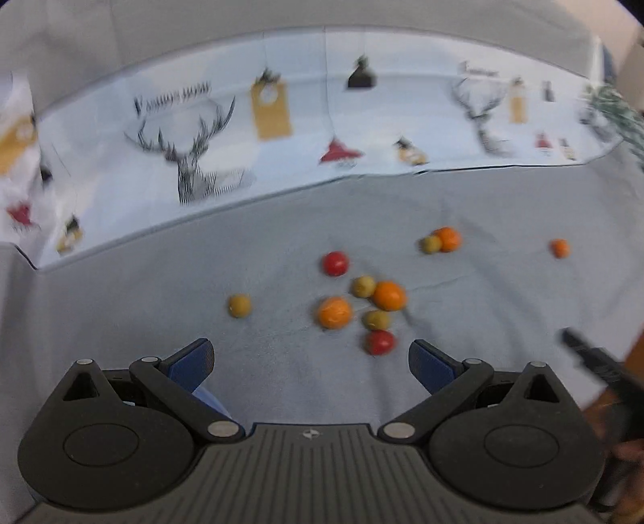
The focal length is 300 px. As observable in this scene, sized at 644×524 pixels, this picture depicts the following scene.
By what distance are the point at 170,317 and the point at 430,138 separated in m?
0.55

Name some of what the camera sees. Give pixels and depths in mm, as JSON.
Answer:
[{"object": "grey cloth", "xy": [120, 306], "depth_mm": 335}, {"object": "lone orange", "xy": [560, 248], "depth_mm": 434}]

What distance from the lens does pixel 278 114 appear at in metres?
0.46

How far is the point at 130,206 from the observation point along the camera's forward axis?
1.331 ft

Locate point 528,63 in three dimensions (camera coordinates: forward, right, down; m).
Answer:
(0.466, 0.540, -0.518)

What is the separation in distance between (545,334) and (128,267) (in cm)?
63.0

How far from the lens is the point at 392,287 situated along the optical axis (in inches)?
14.01

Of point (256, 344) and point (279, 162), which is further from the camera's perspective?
point (279, 162)

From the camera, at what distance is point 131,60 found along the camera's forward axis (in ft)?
0.97

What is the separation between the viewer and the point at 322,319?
34.3 cm

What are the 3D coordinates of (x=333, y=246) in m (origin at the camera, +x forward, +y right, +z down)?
(0.403, 0.027, -0.032)

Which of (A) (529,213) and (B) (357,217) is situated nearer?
(B) (357,217)

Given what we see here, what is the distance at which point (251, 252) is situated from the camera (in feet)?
1.28

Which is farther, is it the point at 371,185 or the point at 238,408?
the point at 371,185

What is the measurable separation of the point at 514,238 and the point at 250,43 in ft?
1.76

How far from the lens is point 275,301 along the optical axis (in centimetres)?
36.3

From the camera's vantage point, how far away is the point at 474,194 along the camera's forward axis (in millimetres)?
474

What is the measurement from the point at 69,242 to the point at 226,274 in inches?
11.38
